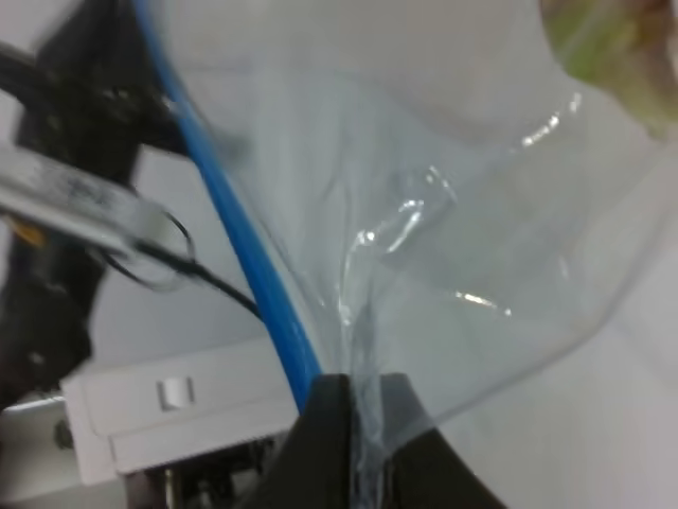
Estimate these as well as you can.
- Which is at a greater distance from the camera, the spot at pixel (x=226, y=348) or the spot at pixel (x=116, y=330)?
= spot at pixel (x=226, y=348)
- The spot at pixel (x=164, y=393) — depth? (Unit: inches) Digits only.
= 43.1
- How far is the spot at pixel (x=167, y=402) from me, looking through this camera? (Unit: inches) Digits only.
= 43.6
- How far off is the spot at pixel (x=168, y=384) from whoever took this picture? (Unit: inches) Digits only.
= 42.7
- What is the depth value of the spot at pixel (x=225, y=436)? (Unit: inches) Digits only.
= 45.4
